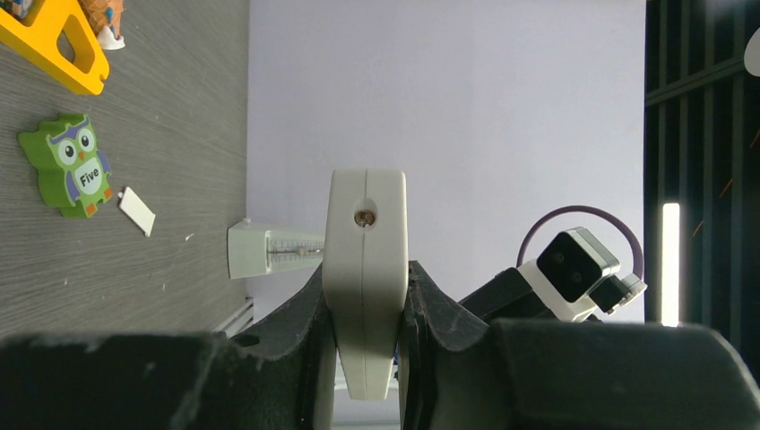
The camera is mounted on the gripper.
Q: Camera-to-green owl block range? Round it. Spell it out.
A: Twenty-seven centimetres.
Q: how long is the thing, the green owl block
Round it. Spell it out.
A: Seven centimetres.
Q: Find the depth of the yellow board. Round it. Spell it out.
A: Twenty-five centimetres.
